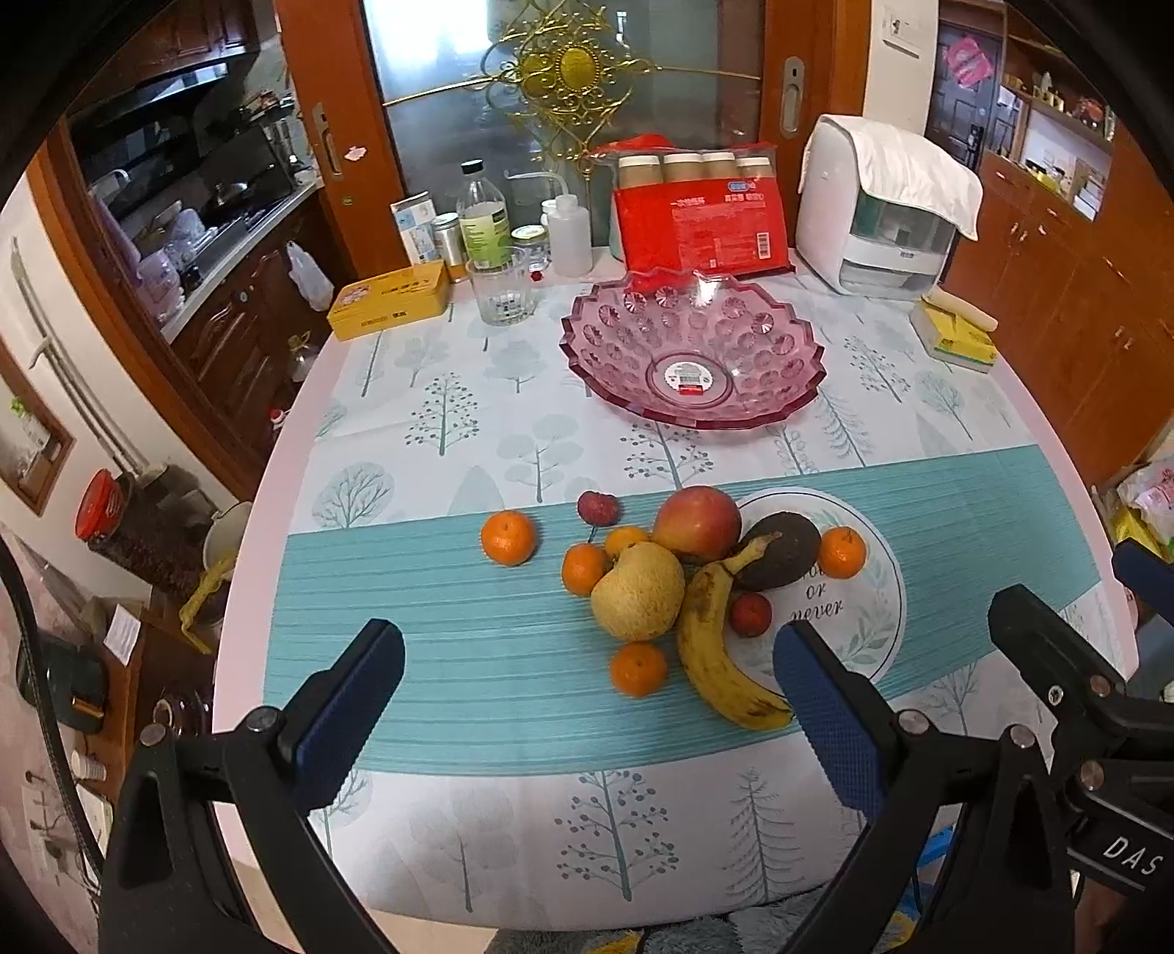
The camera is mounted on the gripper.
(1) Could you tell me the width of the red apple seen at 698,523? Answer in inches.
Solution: 2.6 inches.
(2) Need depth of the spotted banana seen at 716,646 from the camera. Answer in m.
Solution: 0.296 meters.
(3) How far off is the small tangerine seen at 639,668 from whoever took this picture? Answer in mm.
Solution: 291 millimeters.
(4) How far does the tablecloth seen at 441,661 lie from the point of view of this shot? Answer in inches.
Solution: 13.1 inches.
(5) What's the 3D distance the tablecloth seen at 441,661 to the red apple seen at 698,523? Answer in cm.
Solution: 22.8 centimeters.
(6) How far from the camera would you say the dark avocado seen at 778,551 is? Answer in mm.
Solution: 314 millimeters.
